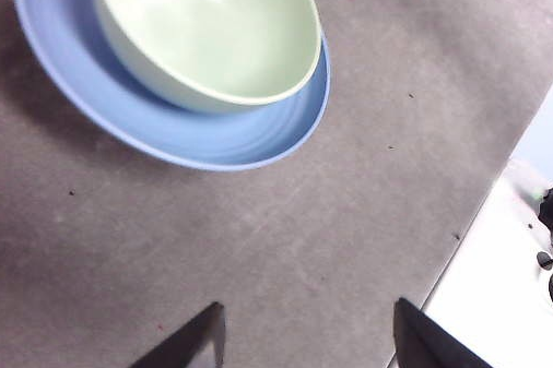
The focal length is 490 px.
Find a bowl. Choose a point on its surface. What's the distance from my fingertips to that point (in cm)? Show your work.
Where the fingertips would meet: at (314, 315), depth ≈ 12.3 cm
Bowl: at (207, 15), depth ≈ 37.9 cm
Forward = object depth - fingertip depth = 37.9 - 12.3 = 25.6 cm
Right of the fingertips ≈ -8.0 cm
Down from the fingertips ≈ -16.7 cm
Straight-line distance = √(forward² + right² + down²) = √(25.6² + (-8.0)² + (-16.7)²) = 31.6 cm
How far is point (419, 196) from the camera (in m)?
0.473
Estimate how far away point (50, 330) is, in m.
0.301
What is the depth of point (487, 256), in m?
0.473
